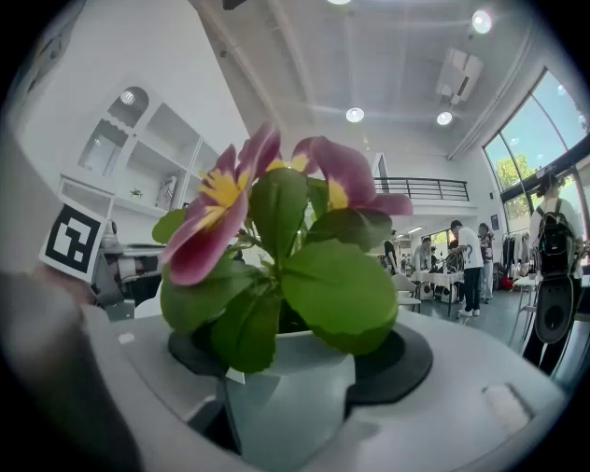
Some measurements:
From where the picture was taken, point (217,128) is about 1.2 meters away.
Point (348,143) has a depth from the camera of 4.4 meters.
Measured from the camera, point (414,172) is 3.7 meters away.
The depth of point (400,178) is 3.8 meters.
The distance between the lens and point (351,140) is 4.2 meters.
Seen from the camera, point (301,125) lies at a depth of 4.2 meters.
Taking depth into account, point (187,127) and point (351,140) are 5.2 meters apart.
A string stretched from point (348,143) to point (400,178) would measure 2.2 meters.
